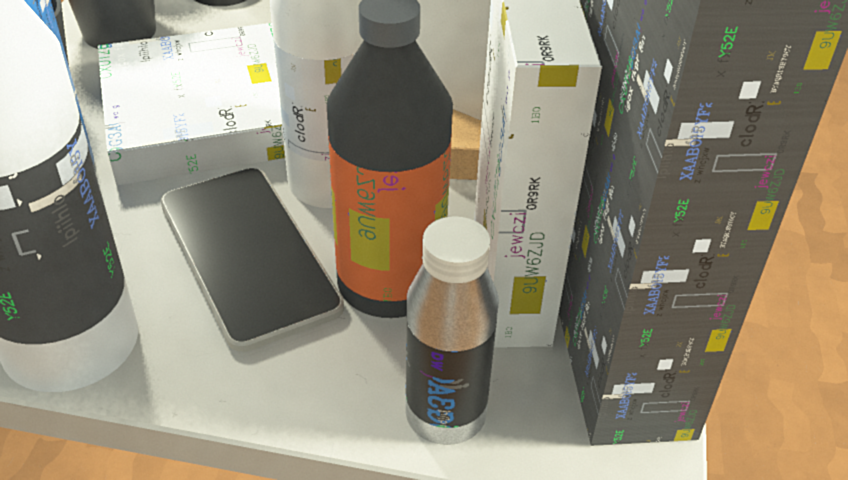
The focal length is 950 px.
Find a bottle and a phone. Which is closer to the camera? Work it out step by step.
Bottle: pixel (450, 333), depth ~ 43.7 cm
Phone: pixel (250, 259), depth ~ 58.3 cm
Compare the depths: 43.7 < 58.3
Closer: bottle
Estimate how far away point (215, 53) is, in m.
0.711
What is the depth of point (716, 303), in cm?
42.7
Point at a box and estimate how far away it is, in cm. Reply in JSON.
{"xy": [533, 157], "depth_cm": 45.0}
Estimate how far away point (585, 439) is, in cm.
50.2
